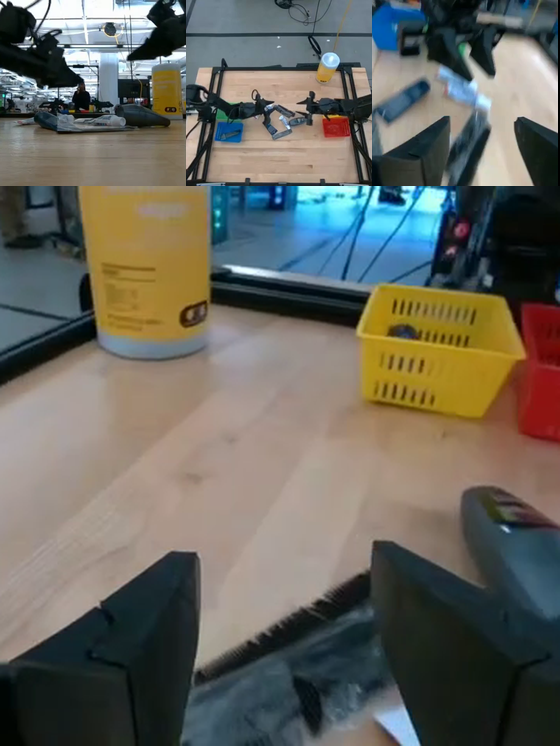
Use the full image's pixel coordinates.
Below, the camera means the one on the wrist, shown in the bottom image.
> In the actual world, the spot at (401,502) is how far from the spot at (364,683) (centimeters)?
12.5 cm
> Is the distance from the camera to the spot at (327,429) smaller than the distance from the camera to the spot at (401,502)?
no
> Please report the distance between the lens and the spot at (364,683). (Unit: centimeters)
19.8 cm
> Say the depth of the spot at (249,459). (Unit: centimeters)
32.5 cm
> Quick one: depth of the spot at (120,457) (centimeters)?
31.7 cm
